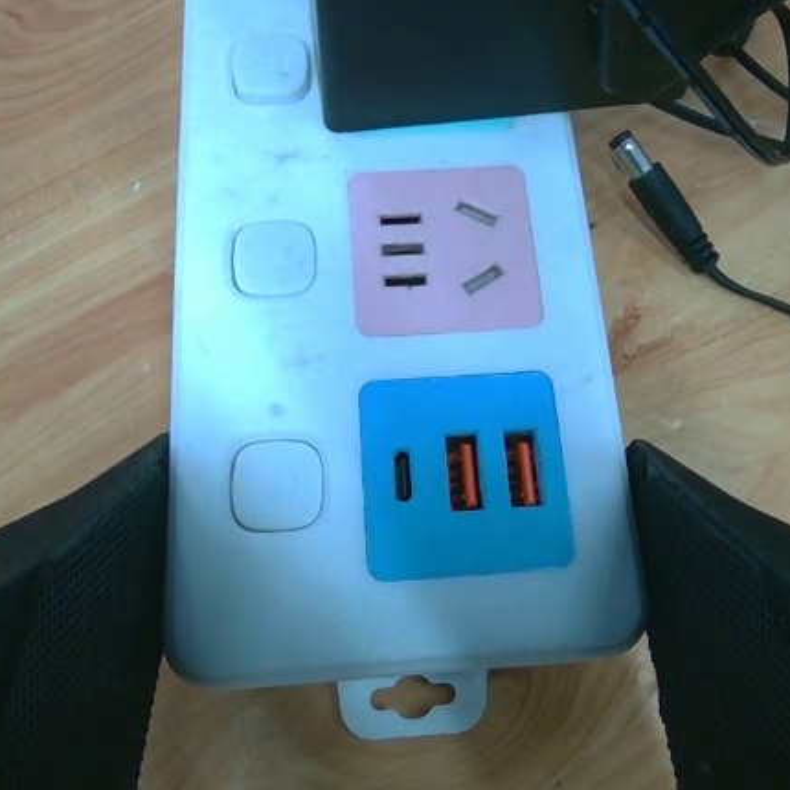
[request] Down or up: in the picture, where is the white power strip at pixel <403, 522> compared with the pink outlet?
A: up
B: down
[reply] B
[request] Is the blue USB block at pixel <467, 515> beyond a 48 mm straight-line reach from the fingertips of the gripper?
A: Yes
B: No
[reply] B
